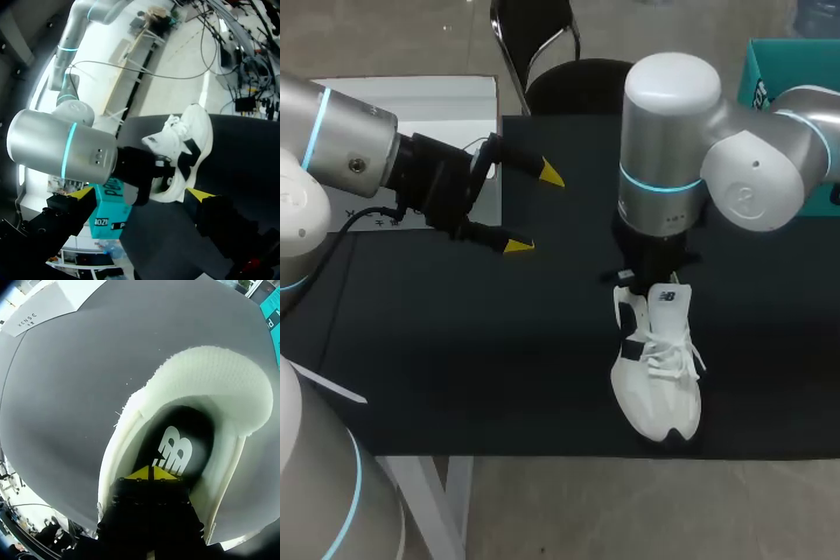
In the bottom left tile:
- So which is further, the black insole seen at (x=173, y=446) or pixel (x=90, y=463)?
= pixel (x=90, y=463)
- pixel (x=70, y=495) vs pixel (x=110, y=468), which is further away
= pixel (x=70, y=495)
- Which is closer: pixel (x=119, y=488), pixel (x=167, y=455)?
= pixel (x=119, y=488)
